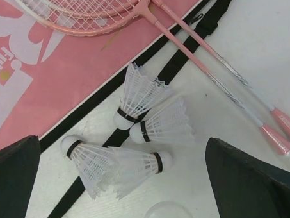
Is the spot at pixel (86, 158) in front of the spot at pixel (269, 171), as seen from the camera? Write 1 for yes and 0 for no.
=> 0
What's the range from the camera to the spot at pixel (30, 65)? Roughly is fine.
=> approx. 0.33 m
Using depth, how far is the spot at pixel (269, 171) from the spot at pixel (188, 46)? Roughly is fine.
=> approx. 0.28 m
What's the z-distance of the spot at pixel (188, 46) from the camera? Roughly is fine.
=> approx. 0.36 m
